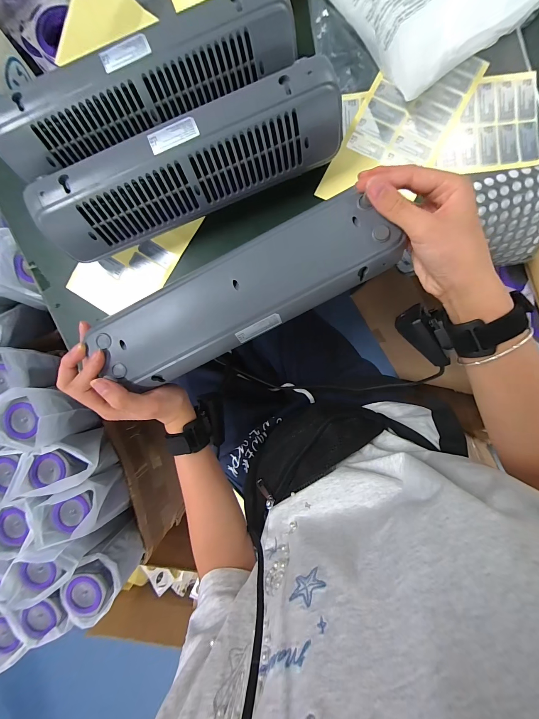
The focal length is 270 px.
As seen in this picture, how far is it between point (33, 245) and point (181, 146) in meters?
0.245

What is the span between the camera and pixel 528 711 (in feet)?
0.375

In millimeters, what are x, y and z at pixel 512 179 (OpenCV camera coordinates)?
(269, -199, 300)

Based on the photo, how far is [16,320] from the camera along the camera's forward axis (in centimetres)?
52.0

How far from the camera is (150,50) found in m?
0.246

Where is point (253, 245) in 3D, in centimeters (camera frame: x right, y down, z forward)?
(-1.6, -10.9, 25.7)

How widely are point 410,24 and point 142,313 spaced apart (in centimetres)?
39.1

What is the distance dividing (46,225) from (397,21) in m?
0.405

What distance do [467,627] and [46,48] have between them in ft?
2.123

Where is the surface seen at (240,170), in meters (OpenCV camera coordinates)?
(-0.029, -0.188, 0.269)

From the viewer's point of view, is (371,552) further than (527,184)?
No

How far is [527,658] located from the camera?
0.126 metres

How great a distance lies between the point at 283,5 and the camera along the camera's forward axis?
24.3 centimetres

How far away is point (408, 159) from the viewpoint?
0.305m

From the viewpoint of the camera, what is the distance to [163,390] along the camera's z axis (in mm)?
284

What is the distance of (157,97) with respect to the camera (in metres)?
0.265

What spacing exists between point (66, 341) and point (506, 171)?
55.3 cm

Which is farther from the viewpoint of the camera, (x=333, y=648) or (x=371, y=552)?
(x=371, y=552)

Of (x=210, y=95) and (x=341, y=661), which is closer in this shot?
(x=341, y=661)

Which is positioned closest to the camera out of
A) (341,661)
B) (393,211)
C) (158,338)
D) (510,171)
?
(341,661)

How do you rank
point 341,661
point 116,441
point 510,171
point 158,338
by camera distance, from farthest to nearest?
point 116,441, point 510,171, point 158,338, point 341,661

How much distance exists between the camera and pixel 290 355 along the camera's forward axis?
491 millimetres

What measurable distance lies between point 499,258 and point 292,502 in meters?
0.407
